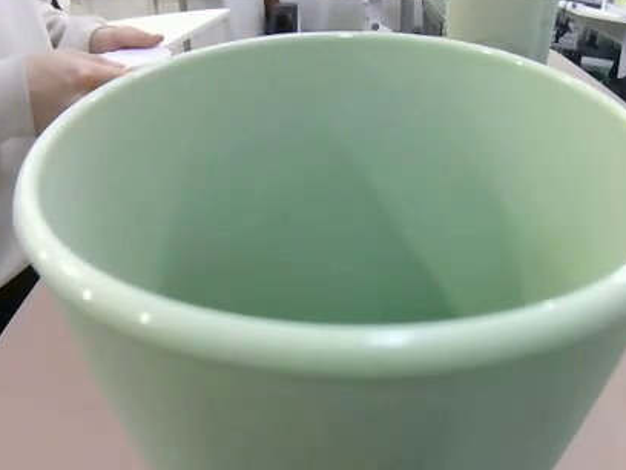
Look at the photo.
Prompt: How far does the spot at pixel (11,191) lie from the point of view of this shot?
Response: 19.5 in

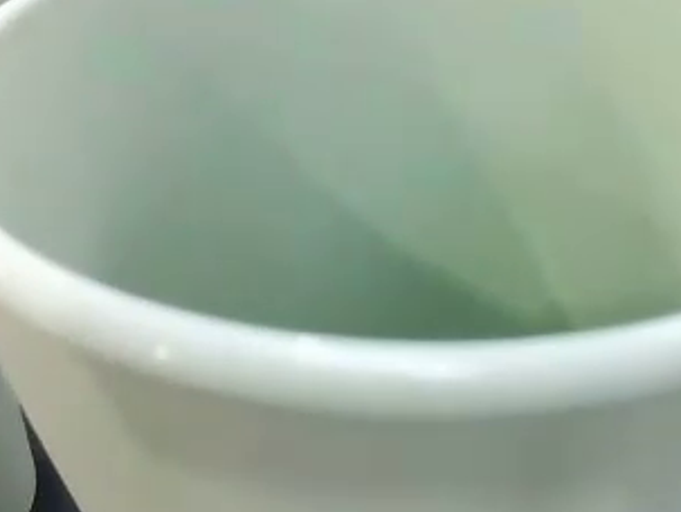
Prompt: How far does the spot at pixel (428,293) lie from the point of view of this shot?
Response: 5.0 in

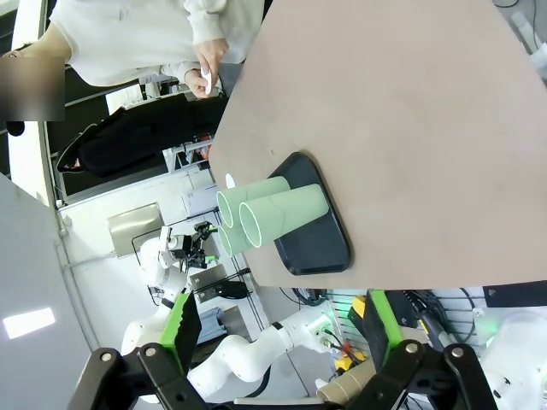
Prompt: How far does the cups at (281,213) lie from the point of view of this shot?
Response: 21.5 in

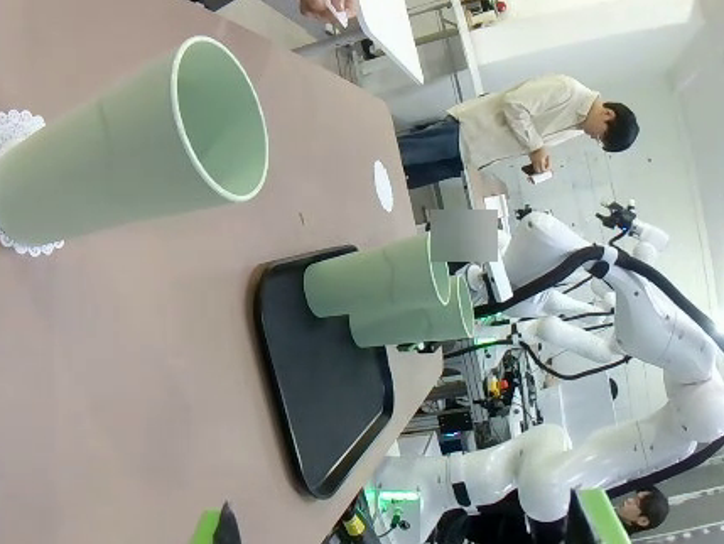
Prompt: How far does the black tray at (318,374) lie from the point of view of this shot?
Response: 27.7 in

